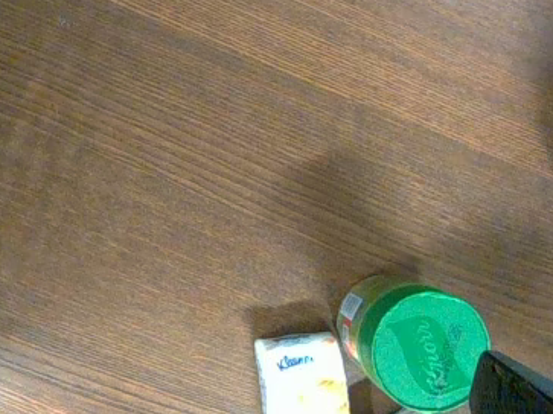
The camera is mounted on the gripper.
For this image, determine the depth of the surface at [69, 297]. About 13 in
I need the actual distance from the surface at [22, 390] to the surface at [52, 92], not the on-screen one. About 8 in
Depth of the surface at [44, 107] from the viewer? About 13 in
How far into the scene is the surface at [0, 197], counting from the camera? About 13 in
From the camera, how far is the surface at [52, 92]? About 13 in
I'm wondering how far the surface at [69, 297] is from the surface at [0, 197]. About 3 in
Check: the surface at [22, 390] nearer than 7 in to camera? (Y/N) N
